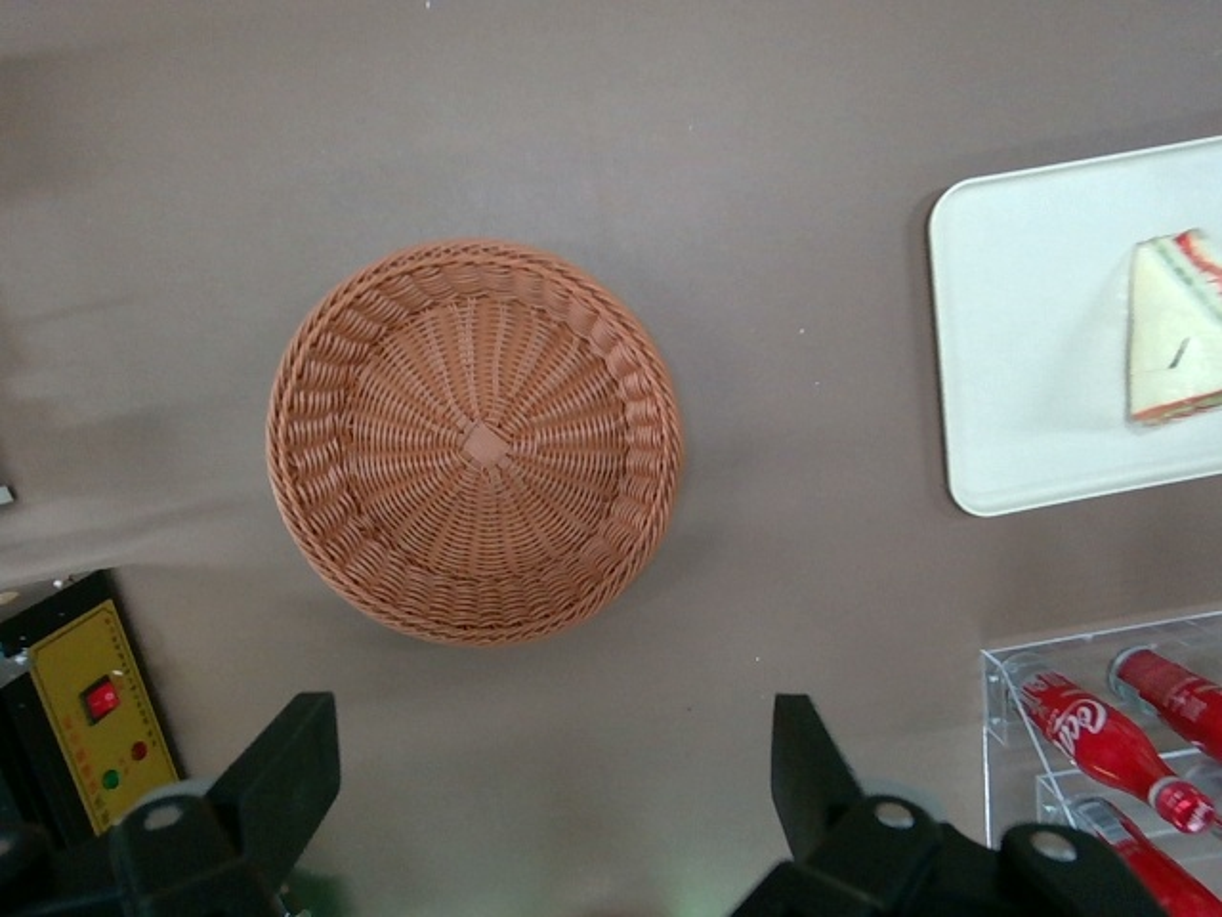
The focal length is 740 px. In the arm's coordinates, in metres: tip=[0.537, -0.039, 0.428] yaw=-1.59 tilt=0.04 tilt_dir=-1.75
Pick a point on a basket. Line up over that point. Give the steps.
Basket: at (478, 438)
Spot straight below the gripper: (575, 444)
Gap right in the image ≈ -0.074 m
Gap up in the image ≈ 0.007 m
Image right, in the arm's axes = (cos(yaw), sin(yaw)) = (cos(-1.59), sin(-1.59)) = (-0.019, -1.000)
Image up, in the arm's axes = (-sin(yaw), cos(yaw)) = (1.000, -0.019)
Move = gap right × image right + gap up × image up = -0.074 × (-0.019, -1.000) + 0.007 × (1.000, -0.019) = (0.008, 0.074) m
Target = tip + move = (0.537, -0.039) + (0.008, 0.074) = (0.545, 0.035) m
Distance to move = √(0.008² + 0.074²) = 0.074 m
Lined up to begin with (within 0.02 m)? 0.074 ≥ 0.02, so no
